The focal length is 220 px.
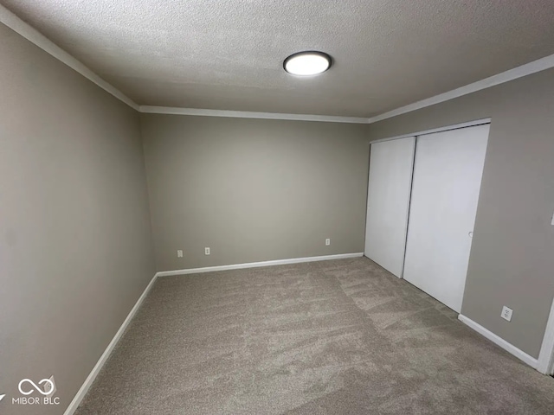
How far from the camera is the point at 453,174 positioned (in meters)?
2.42

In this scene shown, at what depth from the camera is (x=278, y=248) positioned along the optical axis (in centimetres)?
366

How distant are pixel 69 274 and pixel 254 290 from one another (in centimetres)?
191

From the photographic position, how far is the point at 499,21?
3.84ft

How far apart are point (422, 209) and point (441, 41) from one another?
1.99 m

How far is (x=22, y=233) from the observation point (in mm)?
1160

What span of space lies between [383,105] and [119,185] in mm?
3208

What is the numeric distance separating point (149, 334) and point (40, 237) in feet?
4.57

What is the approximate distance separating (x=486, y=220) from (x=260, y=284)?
2.58m

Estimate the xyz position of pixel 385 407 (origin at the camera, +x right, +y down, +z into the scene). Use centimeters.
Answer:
(72, 134, 148)

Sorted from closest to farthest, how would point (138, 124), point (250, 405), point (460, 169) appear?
point (250, 405)
point (460, 169)
point (138, 124)

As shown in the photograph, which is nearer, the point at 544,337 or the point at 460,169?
the point at 544,337

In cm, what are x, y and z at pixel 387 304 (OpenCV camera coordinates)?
(130, 115, 260)

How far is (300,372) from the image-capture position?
1.75 metres

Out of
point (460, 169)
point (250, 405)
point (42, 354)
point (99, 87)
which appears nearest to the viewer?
point (42, 354)

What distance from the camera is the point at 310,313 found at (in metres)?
2.46

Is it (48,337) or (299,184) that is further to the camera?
(299,184)

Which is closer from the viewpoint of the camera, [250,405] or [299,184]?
[250,405]

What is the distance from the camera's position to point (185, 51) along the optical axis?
4.91ft

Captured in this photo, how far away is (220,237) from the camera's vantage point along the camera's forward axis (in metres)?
3.41

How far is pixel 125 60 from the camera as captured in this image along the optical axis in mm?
1642

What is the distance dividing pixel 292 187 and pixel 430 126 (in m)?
1.92

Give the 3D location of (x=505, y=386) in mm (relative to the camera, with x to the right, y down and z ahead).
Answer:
(1666, 1306, 1616)
